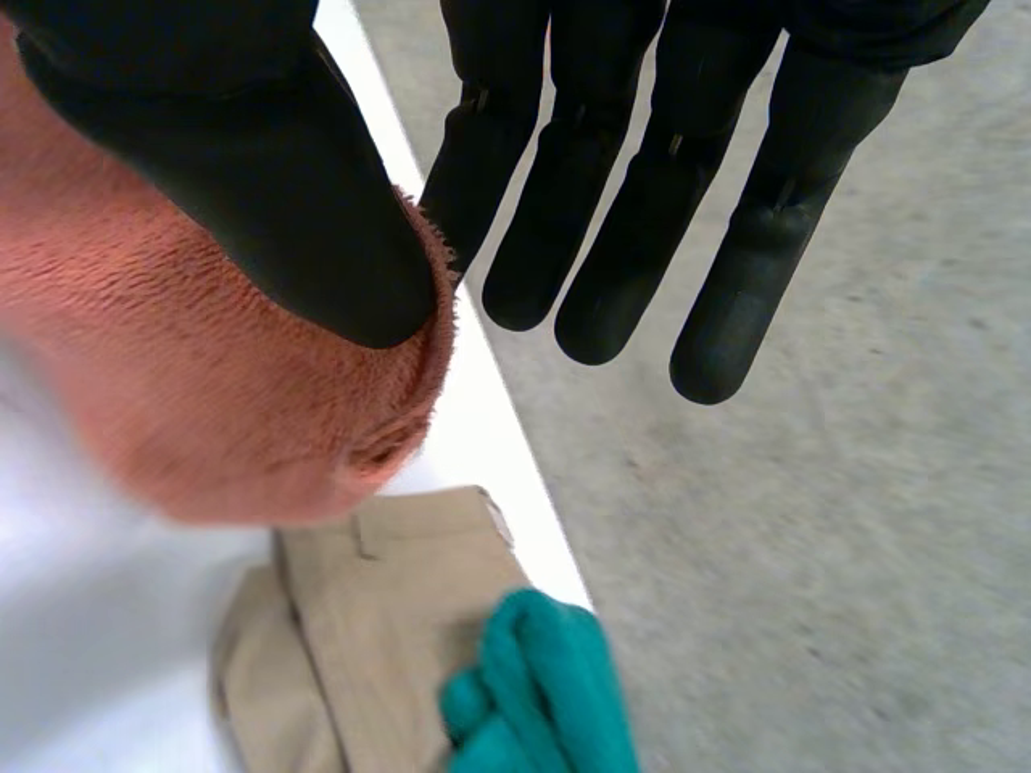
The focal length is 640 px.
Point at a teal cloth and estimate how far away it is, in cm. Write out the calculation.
Location: (542, 685)
Edges: (448, 680), (619, 680)
Span in the image = 619 − 448 = 171 px
Physical span ≈ 8.8 cm
Distance from the camera = focal length × physical span / span in the image = 640 × 8.8 / 171 = 32.9 cm
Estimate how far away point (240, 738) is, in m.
0.30
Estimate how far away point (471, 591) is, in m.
0.43
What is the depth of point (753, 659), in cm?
65.3
